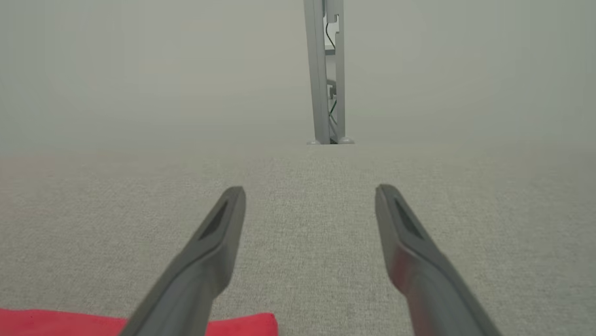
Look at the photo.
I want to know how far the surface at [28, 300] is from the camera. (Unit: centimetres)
22.7 centimetres
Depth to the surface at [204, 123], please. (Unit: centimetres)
74.2 centimetres
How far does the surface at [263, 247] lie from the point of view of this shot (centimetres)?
25.1 centimetres
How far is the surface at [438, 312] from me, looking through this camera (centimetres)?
6.4 centimetres
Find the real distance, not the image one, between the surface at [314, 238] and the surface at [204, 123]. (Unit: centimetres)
56.0 centimetres
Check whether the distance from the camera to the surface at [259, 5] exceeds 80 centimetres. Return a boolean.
false
